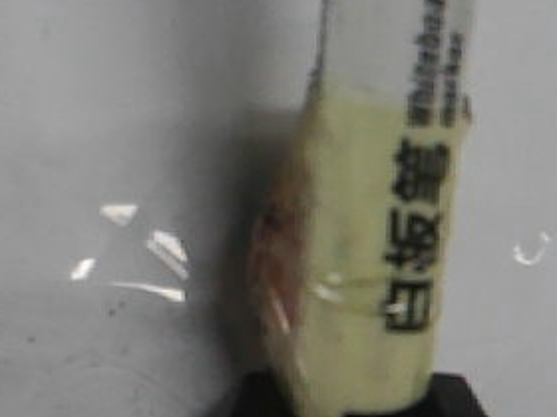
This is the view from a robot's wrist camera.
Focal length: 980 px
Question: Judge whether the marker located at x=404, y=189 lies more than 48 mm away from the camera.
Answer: Yes

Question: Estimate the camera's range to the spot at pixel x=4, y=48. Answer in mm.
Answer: 105

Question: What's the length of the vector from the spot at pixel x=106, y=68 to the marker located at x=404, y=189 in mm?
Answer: 36

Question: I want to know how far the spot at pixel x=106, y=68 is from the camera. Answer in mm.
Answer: 108

